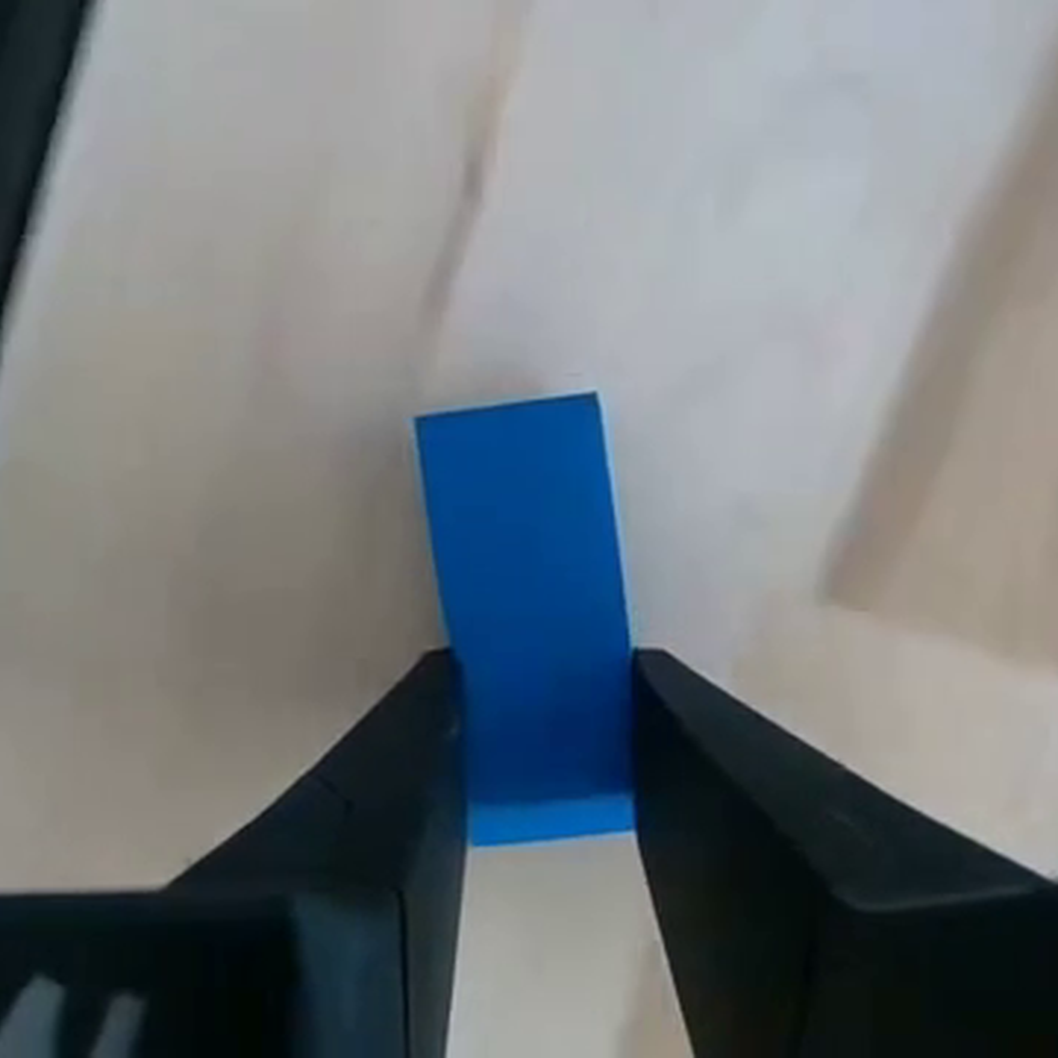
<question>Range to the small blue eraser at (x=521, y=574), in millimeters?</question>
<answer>95 millimeters</answer>
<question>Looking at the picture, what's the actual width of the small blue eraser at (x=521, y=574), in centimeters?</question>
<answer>1.9 centimeters</answer>
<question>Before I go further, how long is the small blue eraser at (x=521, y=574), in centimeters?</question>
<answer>4.4 centimeters</answer>
